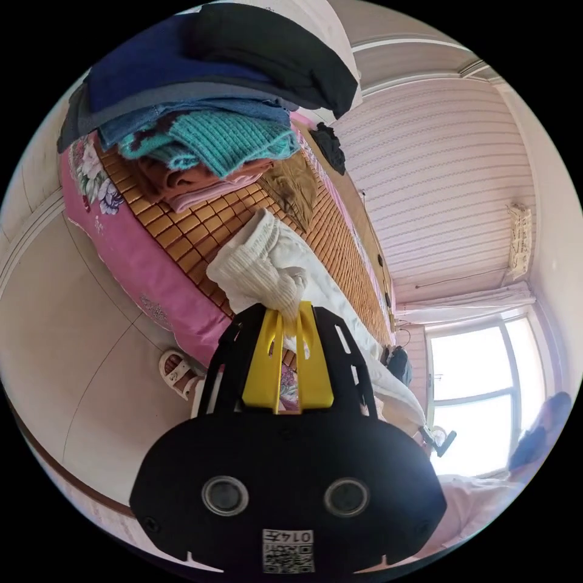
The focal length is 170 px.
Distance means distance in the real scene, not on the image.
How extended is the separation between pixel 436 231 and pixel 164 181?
2.244 metres

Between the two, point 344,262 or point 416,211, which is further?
point 416,211

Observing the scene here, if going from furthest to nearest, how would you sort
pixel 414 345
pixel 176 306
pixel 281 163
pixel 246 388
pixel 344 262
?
pixel 414 345 → pixel 344 262 → pixel 281 163 → pixel 176 306 → pixel 246 388

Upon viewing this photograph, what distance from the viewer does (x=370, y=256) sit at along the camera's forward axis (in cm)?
117.4

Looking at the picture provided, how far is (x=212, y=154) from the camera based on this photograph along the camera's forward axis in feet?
0.411

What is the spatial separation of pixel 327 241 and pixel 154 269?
52.3cm

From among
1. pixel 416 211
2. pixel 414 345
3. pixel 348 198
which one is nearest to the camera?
pixel 348 198

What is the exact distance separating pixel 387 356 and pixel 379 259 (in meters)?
0.870

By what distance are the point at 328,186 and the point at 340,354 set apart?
0.957m

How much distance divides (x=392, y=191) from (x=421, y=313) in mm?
1555

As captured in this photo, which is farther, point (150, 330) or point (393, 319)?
point (393, 319)

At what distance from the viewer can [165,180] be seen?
121mm

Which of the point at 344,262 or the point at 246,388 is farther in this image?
the point at 344,262

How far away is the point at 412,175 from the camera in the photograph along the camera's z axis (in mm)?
1166

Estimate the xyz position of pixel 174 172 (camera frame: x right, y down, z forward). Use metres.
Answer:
(-0.122, -0.129, 0.122)

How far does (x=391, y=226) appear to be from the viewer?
163.6 cm

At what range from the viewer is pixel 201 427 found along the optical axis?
1.73 inches

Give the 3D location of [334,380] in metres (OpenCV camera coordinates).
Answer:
(0.018, 0.036, 0.068)

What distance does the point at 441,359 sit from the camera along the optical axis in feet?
5.285

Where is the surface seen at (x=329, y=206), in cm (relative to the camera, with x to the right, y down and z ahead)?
(16.5, -41.2, 70.1)

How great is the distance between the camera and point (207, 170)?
15.0 cm

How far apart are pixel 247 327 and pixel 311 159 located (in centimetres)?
93.9

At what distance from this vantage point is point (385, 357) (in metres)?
1.066
